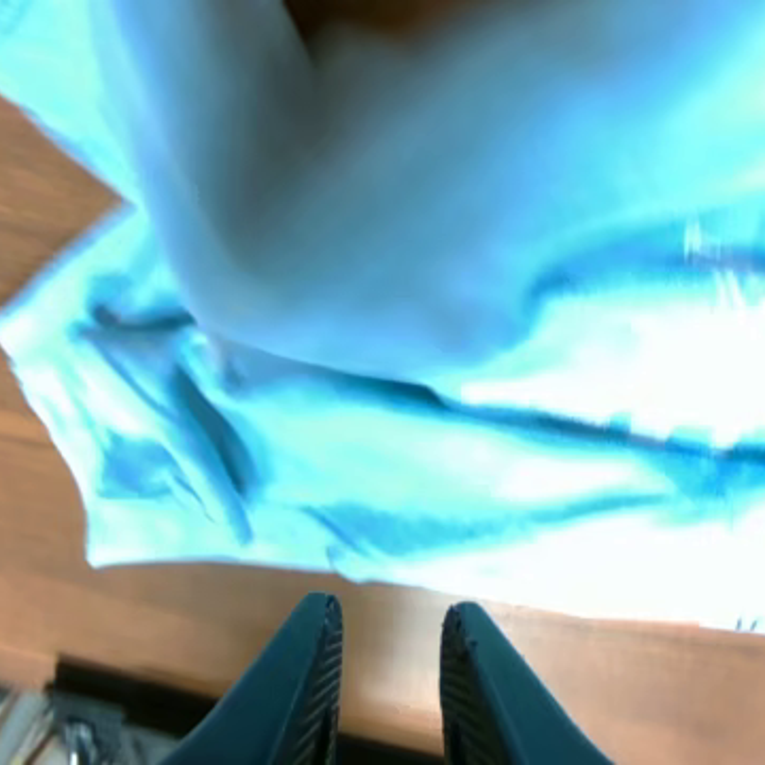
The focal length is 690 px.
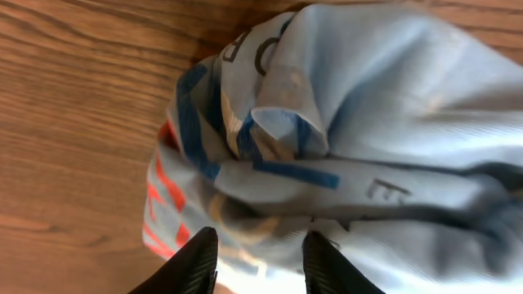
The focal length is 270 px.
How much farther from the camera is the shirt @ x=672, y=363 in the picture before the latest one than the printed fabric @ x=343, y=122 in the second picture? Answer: 96 millimeters
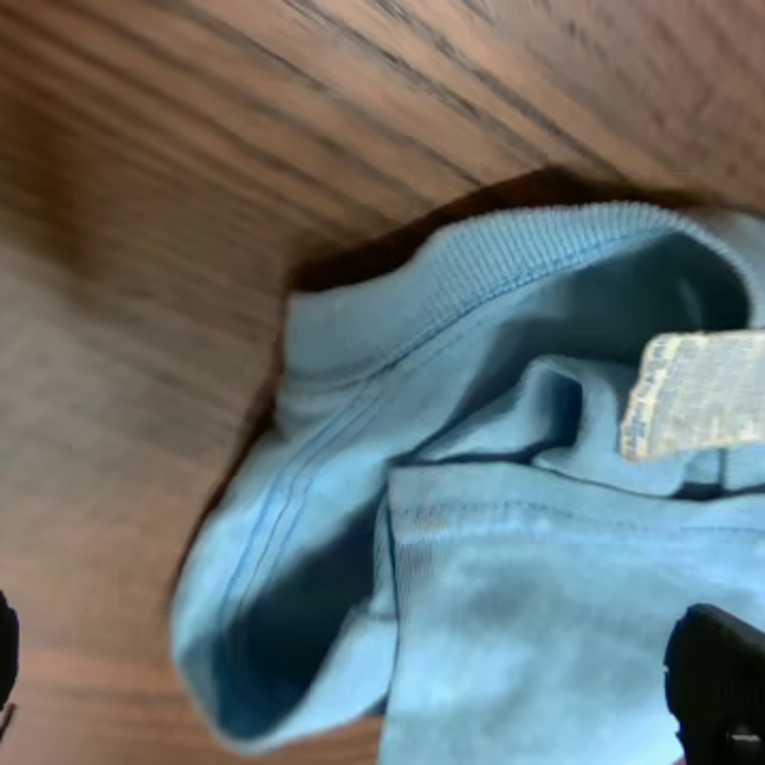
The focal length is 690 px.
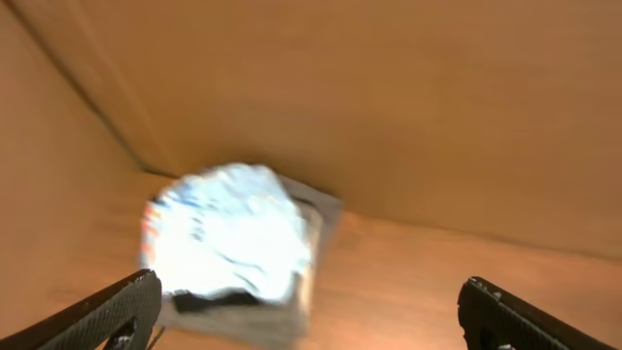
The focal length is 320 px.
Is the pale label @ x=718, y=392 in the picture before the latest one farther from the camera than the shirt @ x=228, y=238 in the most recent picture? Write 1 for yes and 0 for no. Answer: 0
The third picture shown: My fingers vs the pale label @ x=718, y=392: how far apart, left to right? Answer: 67 millimeters to the right
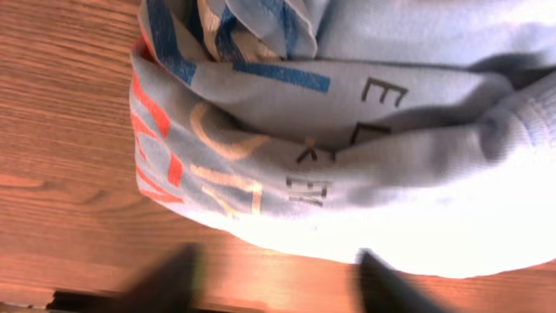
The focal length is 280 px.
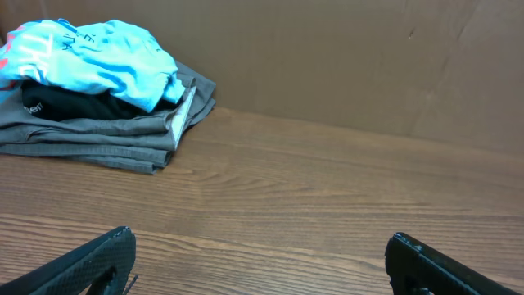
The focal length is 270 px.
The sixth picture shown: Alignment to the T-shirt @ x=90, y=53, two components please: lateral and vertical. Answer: 250 millimeters to the left and 27 millimeters up
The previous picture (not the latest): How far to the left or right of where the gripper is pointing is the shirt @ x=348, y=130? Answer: 25 millimeters to the right
